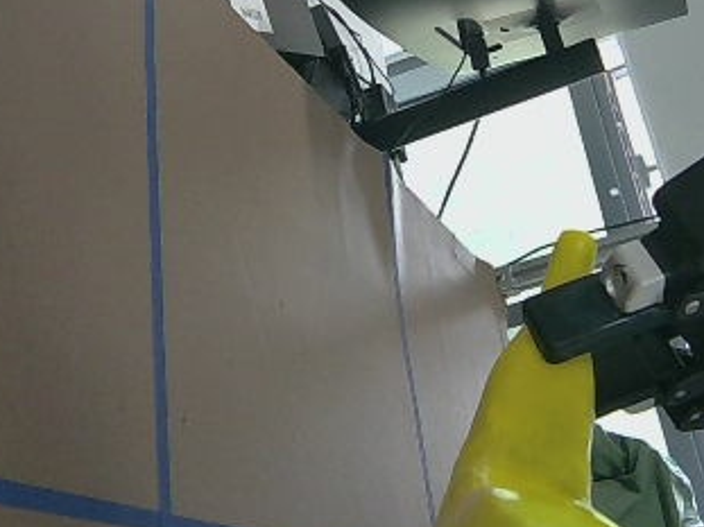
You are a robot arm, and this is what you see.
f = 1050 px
Query: how far away is the spot at pixel (134,159) from the camera in this shot
I need it in millimetres. Roughly is fine. Just the number.
Result: 613
Query: What's the z-distance of the spot at pixel (272,243) from the camera in millimetres? Roughly is fine. Just the number.
Result: 758
Query: Between the spot at pixel (596,16) and the spot at pixel (417,426), which is further from where the shot was taken?
Result: spot at pixel (596,16)
Query: Which is closer to the camera if you compare the spot at pixel (589,12) and the spot at pixel (32,168)?
Result: spot at pixel (32,168)
Query: Can you tell how far the spot at pixel (109,313) is from the camera in millimetres? Roughly is fine. Just the number.
Result: 551
